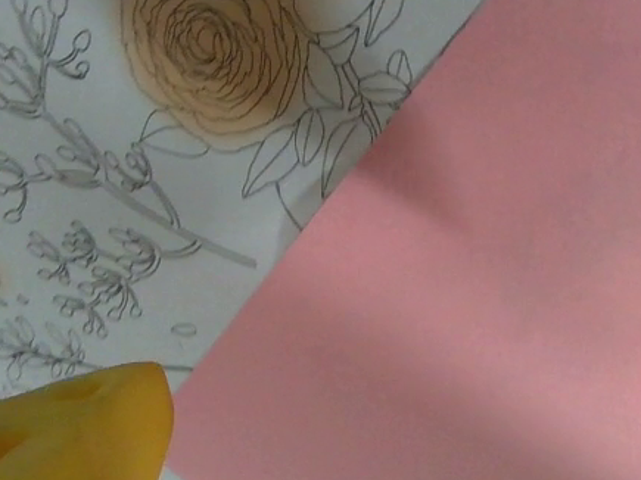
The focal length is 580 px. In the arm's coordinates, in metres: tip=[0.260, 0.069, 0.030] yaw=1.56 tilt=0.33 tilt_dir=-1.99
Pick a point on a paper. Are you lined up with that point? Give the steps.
Paper: at (189, 11)
Where the gripper would land: (445, 320)
Error right in the image ≈ -0.048 m
Error up in the image ≈ 0.058 m
Image right, in the arm's axes = (cos(yaw), sin(yaw)) = (cos(1.56), sin(1.56)) = (0.011, 1.000)
Image up, in the arm's axes = (-sin(yaw), cos(yaw)) = (-1.000, 0.011)
Move = error right · image right + error up · image up = -0.048 · (0.011, 1.000) + 0.058 · (-1.000, 0.011) = (-0.059, -0.047) m
Goal = tip + move = (0.260, 0.069) + (-0.059, -0.047) = (0.201, 0.022) m
Length of the move = √((-0.059)² + (-0.047)²) = 0.075 m
Lined up (within 0.02 m)? 0.075 ≥ 0.02, so no
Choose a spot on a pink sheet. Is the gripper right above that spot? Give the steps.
Pink sheet: at (625, 180)
Where the gripper would land: (445, 320)
Error right in the image ≈ 0.030 m
Error up in the image ≈ 0.031 m
Image right, in the arm's axes = (cos(yaw), sin(yaw)) = (cos(1.56), sin(1.56)) = (0.011, 1.000)
Image up, in the arm's axes = (-sin(yaw), cos(yaw)) = (-1.000, 0.011)
Move = error right · image right + error up · image up = 0.030 · (0.011, 1.000) + 0.031 · (-1.000, 0.011) = (-0.031, 0.030) m
Goal = tip + move = (0.260, 0.069) + (-0.031, 0.030) = (0.229, 0.099) m
Length of the move = √((-0.031)² + 0.030²) = 0.043 m
Lined up (within 0.02 m)? 0.043 ≥ 0.02, so no
